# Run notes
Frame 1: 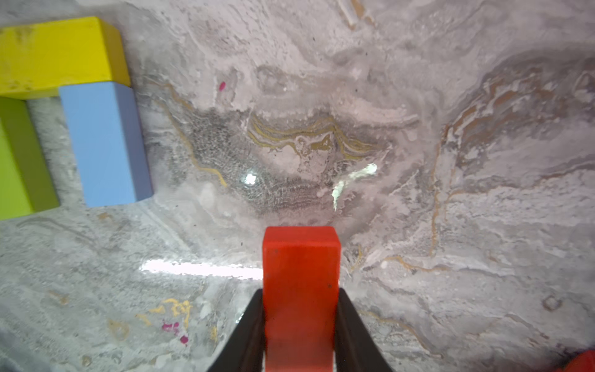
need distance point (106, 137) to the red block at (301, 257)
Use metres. 0.118m
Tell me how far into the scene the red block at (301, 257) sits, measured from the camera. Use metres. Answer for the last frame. 0.077m
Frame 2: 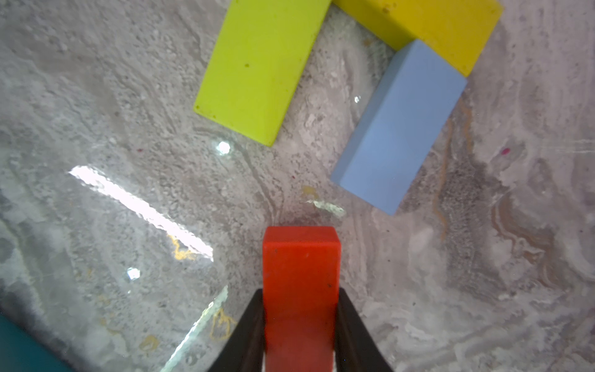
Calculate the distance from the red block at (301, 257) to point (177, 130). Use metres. 0.069m
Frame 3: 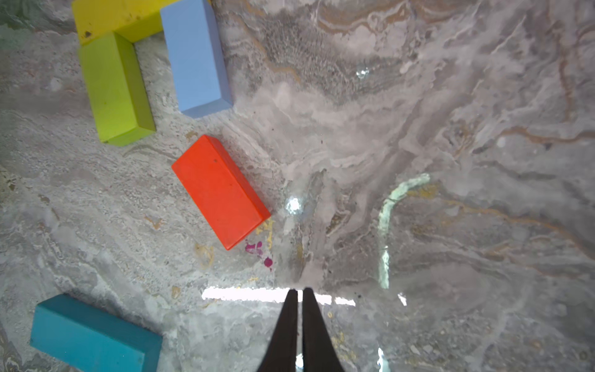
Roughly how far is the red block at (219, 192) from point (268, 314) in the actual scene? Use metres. 0.080m
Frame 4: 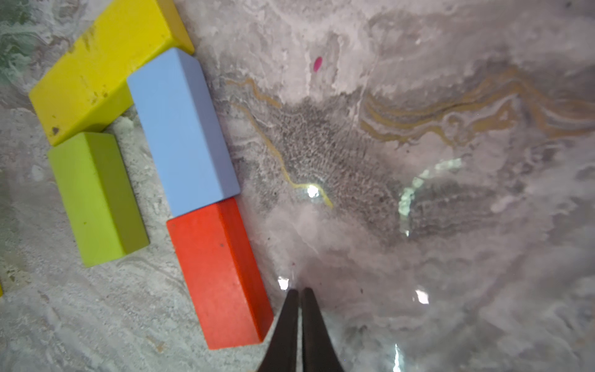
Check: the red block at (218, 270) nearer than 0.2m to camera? yes
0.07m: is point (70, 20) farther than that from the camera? yes
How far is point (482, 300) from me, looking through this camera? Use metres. 0.081m
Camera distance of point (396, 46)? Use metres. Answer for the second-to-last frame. 0.120m
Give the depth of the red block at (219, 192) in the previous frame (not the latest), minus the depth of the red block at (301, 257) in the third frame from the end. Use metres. 0.046m
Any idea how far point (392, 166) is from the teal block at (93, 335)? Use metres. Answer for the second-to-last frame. 0.219m
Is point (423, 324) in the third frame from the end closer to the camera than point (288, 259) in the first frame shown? no
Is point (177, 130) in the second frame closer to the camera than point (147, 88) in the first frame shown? yes
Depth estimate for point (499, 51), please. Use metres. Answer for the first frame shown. 0.123m
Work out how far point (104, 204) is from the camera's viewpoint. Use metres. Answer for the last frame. 0.101m
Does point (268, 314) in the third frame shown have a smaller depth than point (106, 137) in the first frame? no
